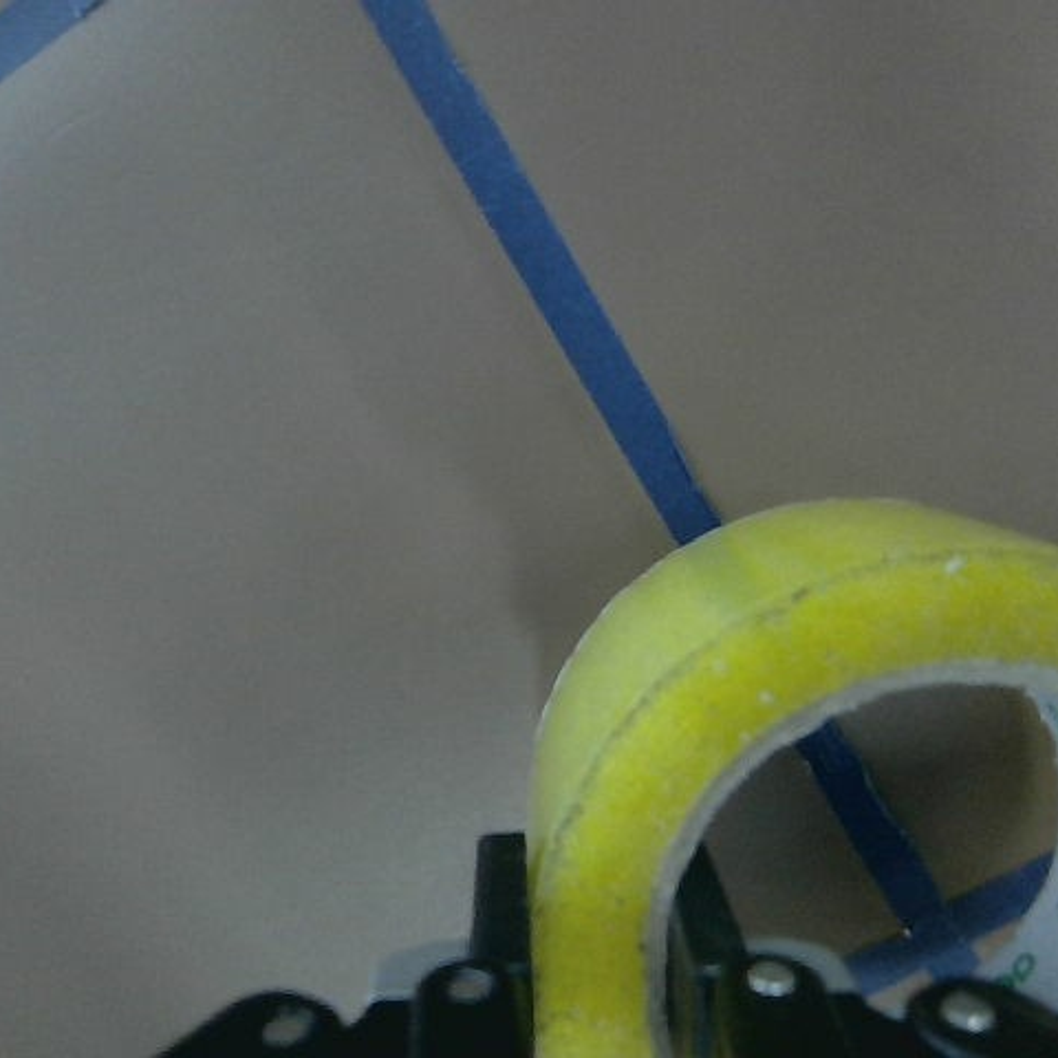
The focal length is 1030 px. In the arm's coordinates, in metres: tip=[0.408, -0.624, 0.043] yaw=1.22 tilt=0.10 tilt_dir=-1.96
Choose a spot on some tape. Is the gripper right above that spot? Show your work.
Tape: pixel (796, 616)
Going straight down, the gripper lands at: (589, 898)
Error right in the image ≈ 0.028 m
Error up in the image ≈ 0.049 m
Image right, in the arm's axes = (cos(yaw), sin(yaw)) = (cos(1.22), sin(1.22)) = (0.344, 0.939)
Image up, in the arm's axes = (-sin(yaw), cos(yaw)) = (-0.939, 0.344)
Move = error right × image right + error up × image up = 0.028 × (0.344, 0.939) + 0.049 × (-0.939, 0.344) = (-0.036, 0.043) m
Target = tip + move = (0.408, -0.624) + (-0.036, 0.043) = (0.372, -0.581) m
Length of the move = √((-0.036)² + 0.043²) = 0.056 m
Lined up (within 0.02 m)? 0.056 ≥ 0.02, so no
